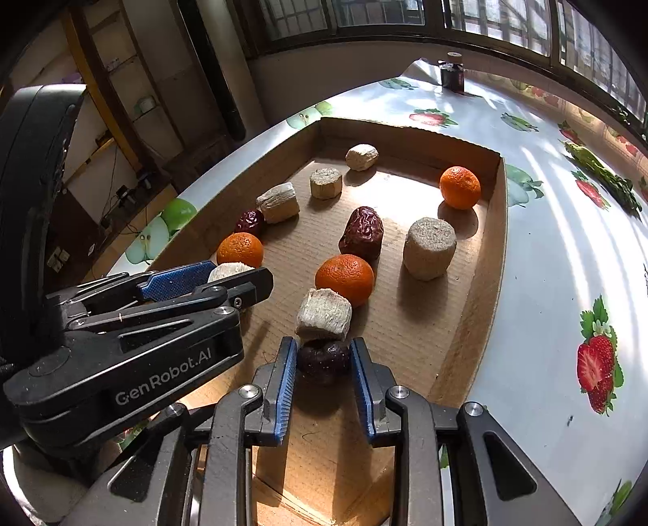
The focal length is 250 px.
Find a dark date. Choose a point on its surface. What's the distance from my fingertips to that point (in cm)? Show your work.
Where the fingertips would meet: at (322, 347), depth ≈ 12.9 cm
Dark date: at (361, 240), depth ≈ 14.3 cm
Ahead = object depth - fingertip depth = 14.3 - 12.9 = 1.4 cm
Right of the fingertips ≈ 2.3 cm
Down from the fingertips ≈ -6.0 cm
Distance = √(ahead² + right² + down²) = √(1.4² + 2.3² + (-6.0)²) = 6.6 cm
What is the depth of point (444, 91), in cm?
37.0
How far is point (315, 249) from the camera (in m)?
0.177
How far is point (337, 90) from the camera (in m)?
1.195
